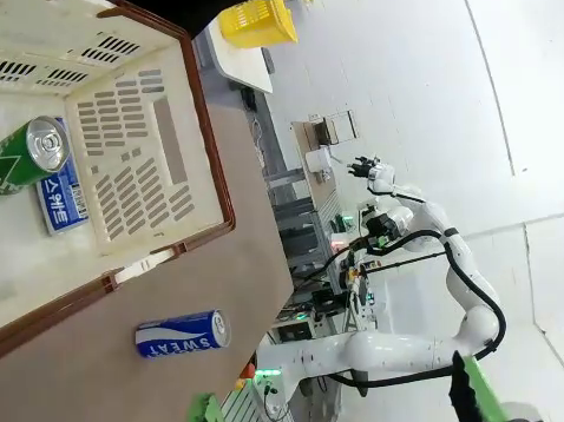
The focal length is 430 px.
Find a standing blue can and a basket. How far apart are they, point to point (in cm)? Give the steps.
Standing blue can: at (182, 335), depth ≈ 54.6 cm
Basket: at (135, 150), depth ≈ 49.4 cm
Gap in the image plane ≈ 24.3 cm
Depth gap = 54.6 − 49.4 = 5.2 cm
Total distance = √(gap in the image plane² + depth gap²) = √(24.3² + 5.2²) = 24.9 cm
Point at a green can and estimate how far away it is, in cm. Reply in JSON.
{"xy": [15, 162], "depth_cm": 28.2}
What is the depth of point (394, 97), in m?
3.795
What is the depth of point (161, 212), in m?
0.505
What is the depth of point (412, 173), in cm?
400.6
